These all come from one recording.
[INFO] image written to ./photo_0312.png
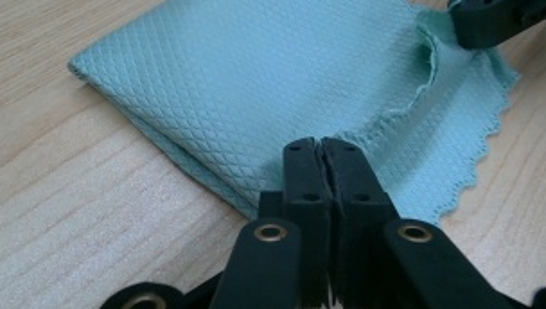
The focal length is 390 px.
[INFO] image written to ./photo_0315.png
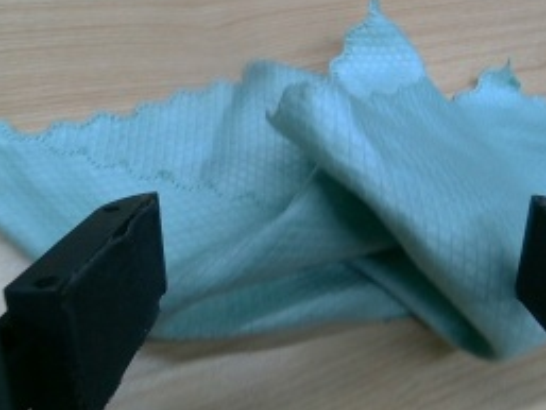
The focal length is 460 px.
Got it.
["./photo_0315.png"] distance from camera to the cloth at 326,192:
109 millimeters.
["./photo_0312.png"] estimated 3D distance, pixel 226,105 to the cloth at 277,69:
36 millimeters.
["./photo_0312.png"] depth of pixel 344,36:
155 millimeters.
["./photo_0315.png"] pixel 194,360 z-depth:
122 millimeters.
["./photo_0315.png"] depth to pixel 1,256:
131 millimeters.
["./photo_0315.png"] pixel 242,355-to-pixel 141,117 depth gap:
37 millimeters.
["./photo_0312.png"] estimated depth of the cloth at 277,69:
140 millimeters.
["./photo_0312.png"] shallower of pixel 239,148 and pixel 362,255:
Pixel 362,255.
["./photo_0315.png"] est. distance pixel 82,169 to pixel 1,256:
34 millimeters.
